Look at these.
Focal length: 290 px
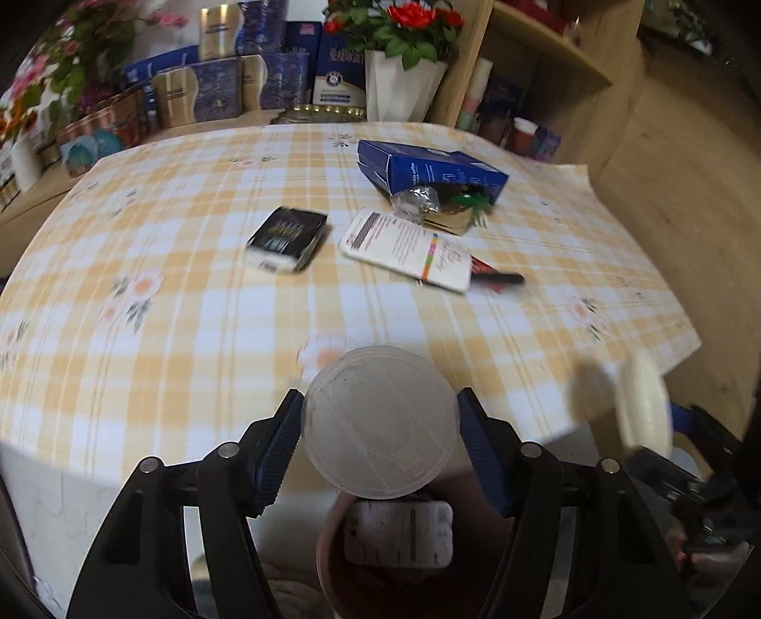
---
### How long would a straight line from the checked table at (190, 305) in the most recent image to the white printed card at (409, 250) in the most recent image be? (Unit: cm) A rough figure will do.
18

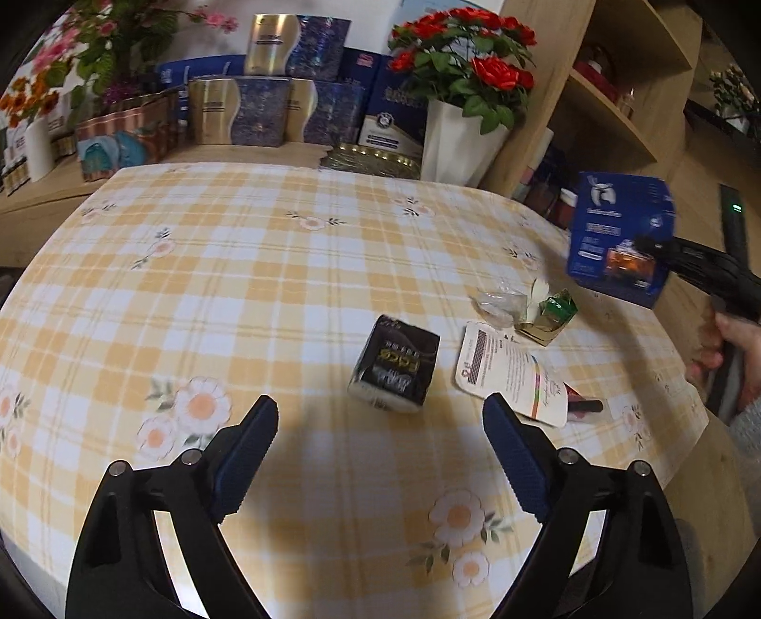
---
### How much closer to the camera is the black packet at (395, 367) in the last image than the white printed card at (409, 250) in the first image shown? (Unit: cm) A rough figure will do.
5

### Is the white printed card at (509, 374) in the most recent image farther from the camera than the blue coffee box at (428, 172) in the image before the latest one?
No.

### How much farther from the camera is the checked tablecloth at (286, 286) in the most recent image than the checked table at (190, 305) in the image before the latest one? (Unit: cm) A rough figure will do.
5

